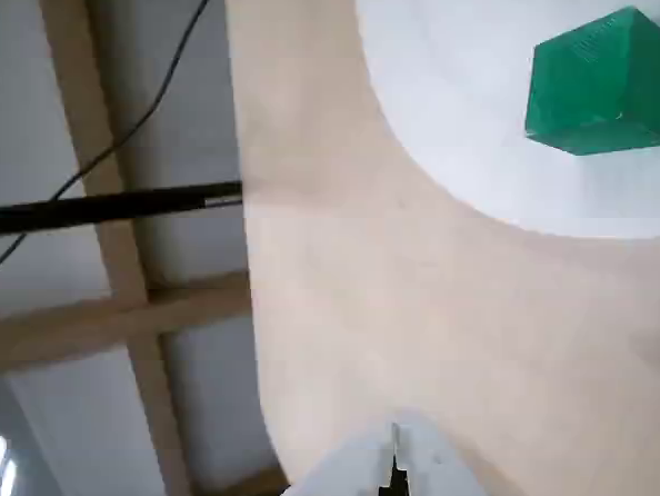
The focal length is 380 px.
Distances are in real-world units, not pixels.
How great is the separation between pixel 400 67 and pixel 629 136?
7.2 cm

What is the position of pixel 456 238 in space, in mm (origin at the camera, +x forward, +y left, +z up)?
(121, -38, 3)

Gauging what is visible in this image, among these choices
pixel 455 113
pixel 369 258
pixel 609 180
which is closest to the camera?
pixel 609 180

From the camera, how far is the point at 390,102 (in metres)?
0.133

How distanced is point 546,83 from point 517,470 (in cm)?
10.2

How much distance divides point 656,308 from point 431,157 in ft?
0.217

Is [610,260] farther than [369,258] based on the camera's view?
No

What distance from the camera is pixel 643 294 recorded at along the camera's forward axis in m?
0.084

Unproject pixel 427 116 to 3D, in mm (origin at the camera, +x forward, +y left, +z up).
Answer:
(122, -29, 39)

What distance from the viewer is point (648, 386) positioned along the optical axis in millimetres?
85

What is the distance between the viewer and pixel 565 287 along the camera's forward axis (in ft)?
0.315

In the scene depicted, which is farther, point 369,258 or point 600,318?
point 369,258

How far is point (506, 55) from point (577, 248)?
0.050 m

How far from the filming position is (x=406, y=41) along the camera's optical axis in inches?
4.95

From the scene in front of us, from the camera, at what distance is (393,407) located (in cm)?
15.8

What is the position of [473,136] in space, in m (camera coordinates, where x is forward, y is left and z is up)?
(0.110, -0.038, 0.030)

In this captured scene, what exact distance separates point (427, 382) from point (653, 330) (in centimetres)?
7.1

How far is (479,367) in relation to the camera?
118 mm

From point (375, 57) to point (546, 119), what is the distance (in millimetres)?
75

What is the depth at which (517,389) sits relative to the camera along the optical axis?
4.30 inches

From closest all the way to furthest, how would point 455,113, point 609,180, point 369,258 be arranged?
point 609,180 < point 455,113 < point 369,258

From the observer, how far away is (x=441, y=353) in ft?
0.430
